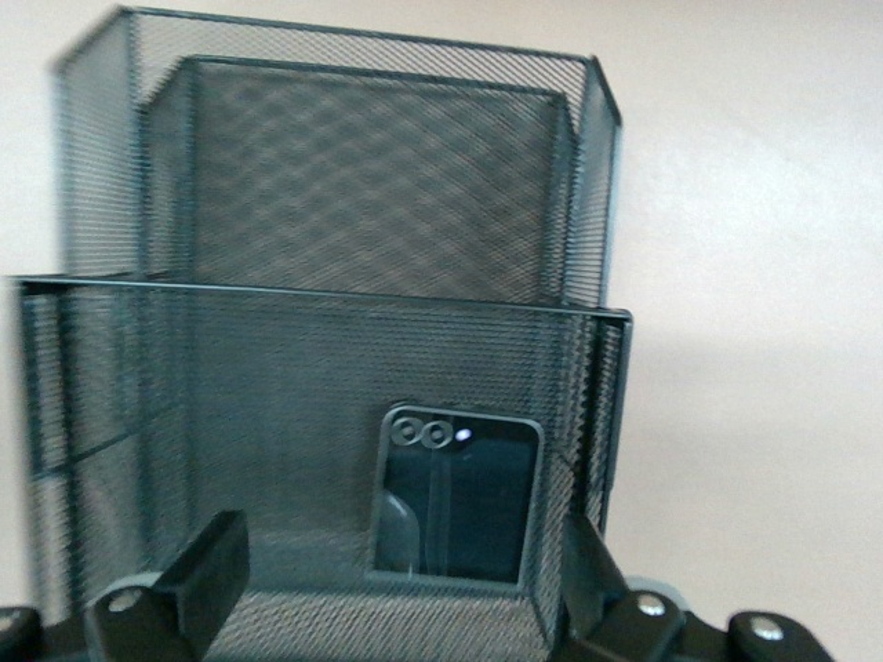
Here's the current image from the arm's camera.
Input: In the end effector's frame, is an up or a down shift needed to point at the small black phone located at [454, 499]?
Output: Go down.
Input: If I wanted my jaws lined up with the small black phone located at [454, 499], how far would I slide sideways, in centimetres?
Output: Best guess: 1.6 cm right.
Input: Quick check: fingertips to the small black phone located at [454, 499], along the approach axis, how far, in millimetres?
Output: About 73 mm, forward only.
